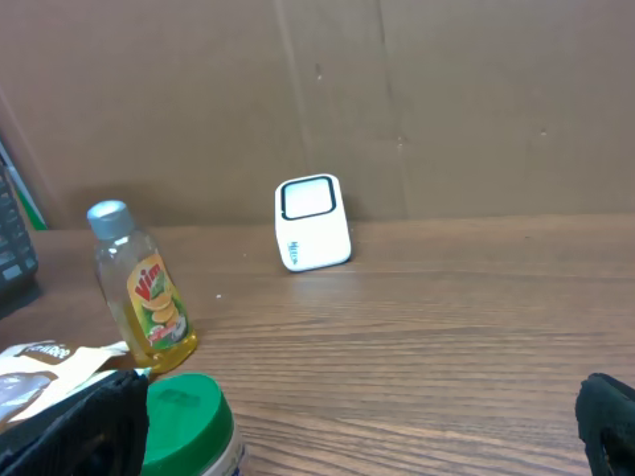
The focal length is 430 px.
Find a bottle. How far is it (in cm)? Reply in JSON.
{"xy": [136, 284], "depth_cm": 37.5}
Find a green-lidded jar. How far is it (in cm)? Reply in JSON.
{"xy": [196, 447], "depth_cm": 22.6}
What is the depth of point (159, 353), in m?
0.401
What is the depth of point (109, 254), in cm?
36.9
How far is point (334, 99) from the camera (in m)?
0.611
